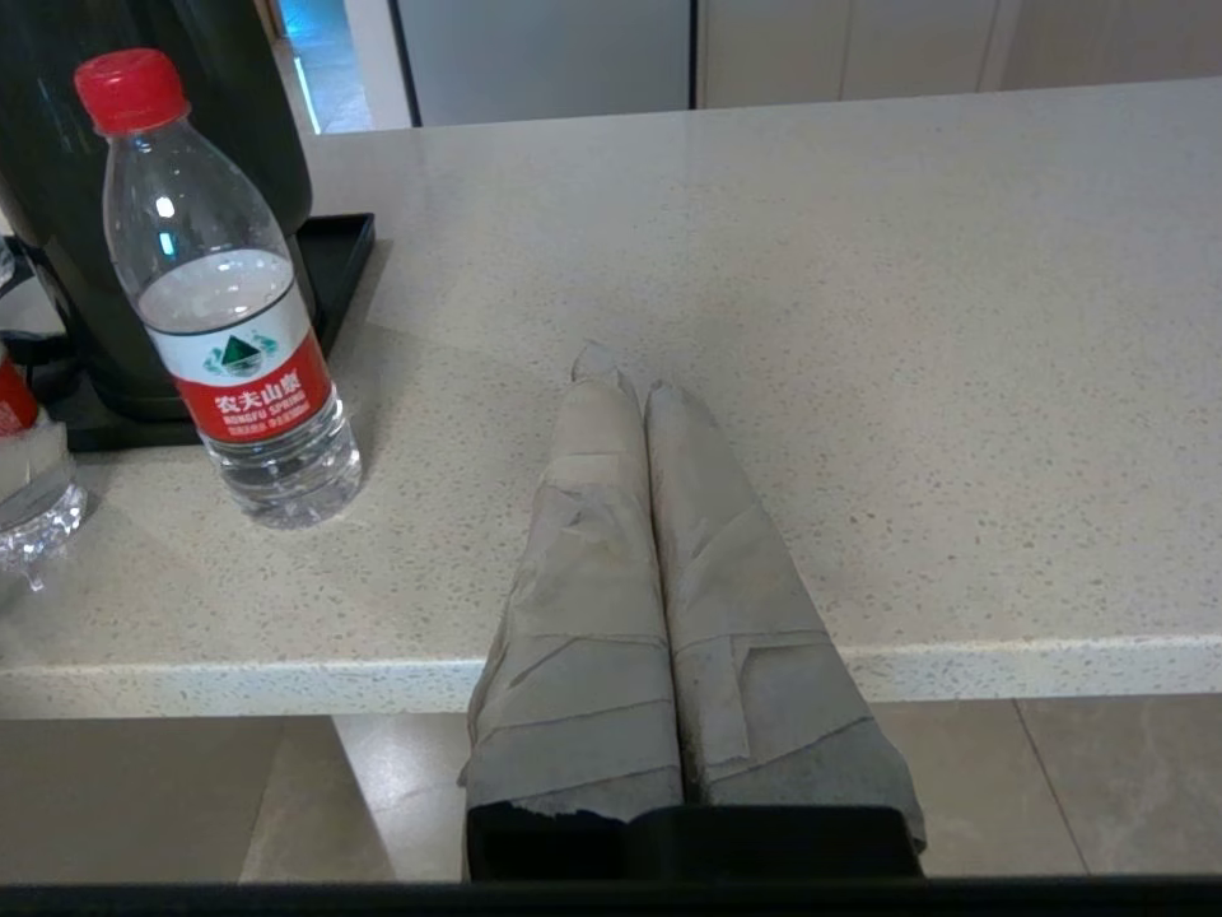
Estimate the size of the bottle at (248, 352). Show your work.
True span ≈ 20.2 cm
Edges: (100, 56), (330, 515)
Span in the image = √((330 − 100)² + (515 − 56)²) = 513 px
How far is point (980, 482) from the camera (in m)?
0.374
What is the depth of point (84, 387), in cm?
48.5
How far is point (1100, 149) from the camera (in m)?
0.619
